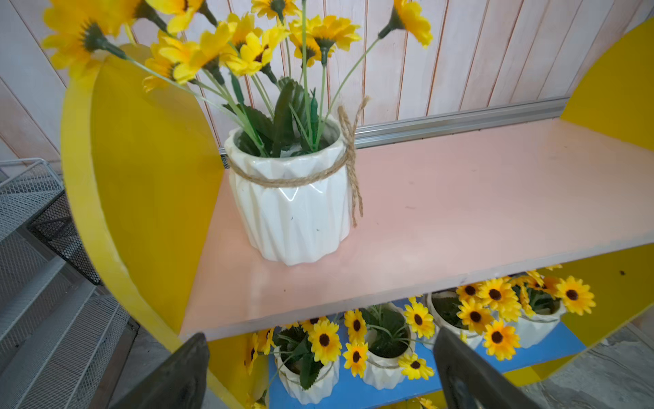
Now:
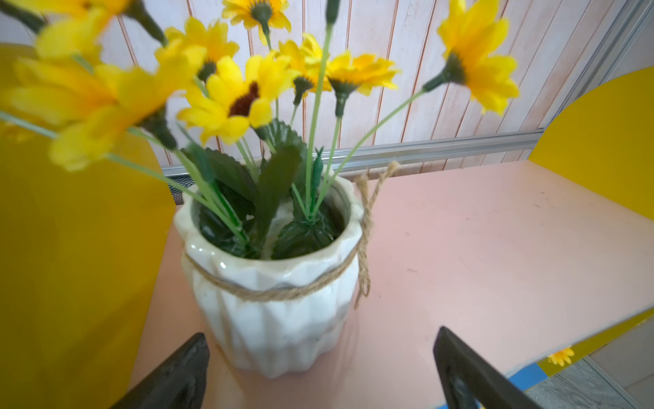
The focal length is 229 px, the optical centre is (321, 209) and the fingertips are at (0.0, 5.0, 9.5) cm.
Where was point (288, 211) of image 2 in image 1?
[298, 146]
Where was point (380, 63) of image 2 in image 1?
[341, 20]
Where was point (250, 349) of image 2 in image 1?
[272, 232]
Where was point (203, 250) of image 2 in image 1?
[240, 155]
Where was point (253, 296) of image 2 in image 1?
[270, 183]
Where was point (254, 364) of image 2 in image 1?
[276, 250]
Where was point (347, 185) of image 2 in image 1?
[338, 120]
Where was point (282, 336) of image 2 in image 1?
[290, 217]
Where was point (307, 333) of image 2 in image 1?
[309, 221]
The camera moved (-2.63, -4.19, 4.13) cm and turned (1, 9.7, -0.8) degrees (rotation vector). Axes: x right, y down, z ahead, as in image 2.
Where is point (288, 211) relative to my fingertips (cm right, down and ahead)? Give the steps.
Same point in image 1: (298, 146)
Lens distortion: small
Corrected for the turn = (298, 146) rotated by (-1, -9.7, 0.8) degrees = (259, 148)
Parallax in y = 148 − 211 = -63 px
Pixels from centre = 148 − 209 = -61 px
Depth = (focal length × move down − pixels from centre × move ahead) / parallax = (229 × (-4.19) − (-61) × 4.13) / (-63) = (-959.51 − (-251.93)) / (-63) = -707.58 / (-63) = 11.2 cm
Right of the camera = (x − centre x) × depth / focal length = (288 − 321) × 11.2 / 229 = -1.6 cm
Down from the camera = (y − centre y) × depth / focal length = (211 − 209) × 11.2 / 229 = 0.1 cm
From the fingertips = (right, down, depth) − fingertips = (-1.6, 0.1, 11.2) − (0.0, 5.0, 9.5) = (-1.6, -4.9, 1.7) cm
Would closing now pinch that exact spot? no
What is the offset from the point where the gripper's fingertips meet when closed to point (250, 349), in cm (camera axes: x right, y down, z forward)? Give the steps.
Same point in image 1: (272, 232)
Lens distortion: small
Corrected for the turn = (272, 232) rotated by (-1, -9.7, 0.8) degrees = (229, 236)
Parallax in y = 236 − 349 = -113 px
Pixels from centre = 236 − 209 = 27 px
Depth = (focal length × move down − pixels from centre × move ahead) / parallax = (229 × (-4.19) − 27 × 4.13) / (-113) = (-959.51 − 111.51) / (-113) = -1071.02 / (-113) = 9.5 cm
Right of the camera ≈ -2.9 cm
Down from the camera ≈ 5.4 cm
From the fingertips = (right, down, depth) − fingertips = (-2.9, 5.4, 9.5) − (0.0, 5.0, 9.5) = (-2.9, 0.4, 0.0) cm
Would closing now pinch that exact spot? maybe
